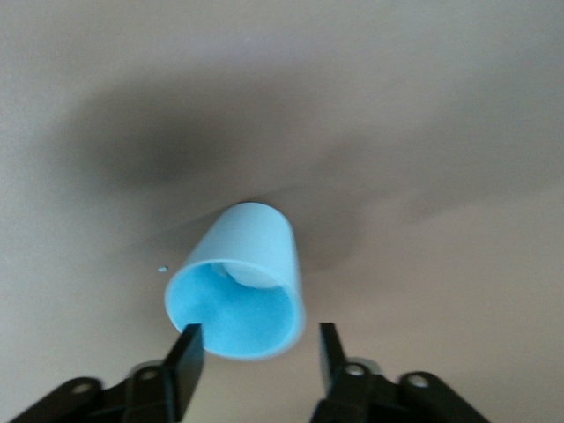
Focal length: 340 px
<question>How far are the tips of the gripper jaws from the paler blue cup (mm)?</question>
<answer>77 mm</answer>
